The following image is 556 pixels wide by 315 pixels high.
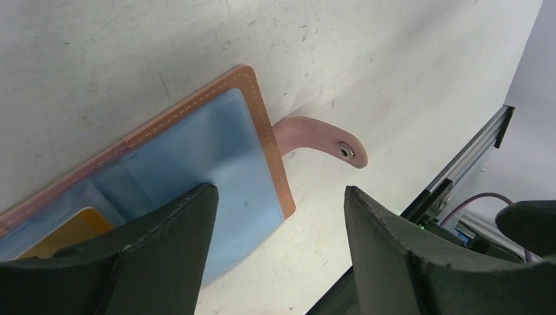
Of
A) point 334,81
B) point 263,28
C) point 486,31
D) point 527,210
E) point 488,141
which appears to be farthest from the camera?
point 488,141

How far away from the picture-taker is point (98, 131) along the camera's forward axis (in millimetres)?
112

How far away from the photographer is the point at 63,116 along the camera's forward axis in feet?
0.337

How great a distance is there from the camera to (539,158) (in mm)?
558

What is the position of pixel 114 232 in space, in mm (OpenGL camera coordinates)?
(-44, -20, -90)

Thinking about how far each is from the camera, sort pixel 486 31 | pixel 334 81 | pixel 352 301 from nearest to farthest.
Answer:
pixel 334 81, pixel 486 31, pixel 352 301

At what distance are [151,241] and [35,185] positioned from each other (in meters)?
0.051

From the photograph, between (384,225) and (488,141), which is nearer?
(384,225)

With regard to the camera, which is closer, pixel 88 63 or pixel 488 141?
pixel 88 63

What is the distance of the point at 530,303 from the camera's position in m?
0.038

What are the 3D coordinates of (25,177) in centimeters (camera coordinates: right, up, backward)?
(-7.8, -0.6, -10.4)

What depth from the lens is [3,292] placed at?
46 mm

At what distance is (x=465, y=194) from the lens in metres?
0.625

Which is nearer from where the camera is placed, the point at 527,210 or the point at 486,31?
the point at 527,210

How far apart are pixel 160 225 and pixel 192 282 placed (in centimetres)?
3.6

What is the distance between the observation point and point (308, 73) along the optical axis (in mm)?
169

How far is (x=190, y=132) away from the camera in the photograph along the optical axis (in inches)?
5.19

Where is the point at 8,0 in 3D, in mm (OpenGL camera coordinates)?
(-67, 39, -83)

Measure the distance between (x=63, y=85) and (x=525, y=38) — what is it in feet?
1.758

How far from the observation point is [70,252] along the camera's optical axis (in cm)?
7.4

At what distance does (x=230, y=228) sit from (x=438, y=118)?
26.2 centimetres

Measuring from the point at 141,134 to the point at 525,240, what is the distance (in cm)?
14.7

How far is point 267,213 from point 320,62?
3.44 inches
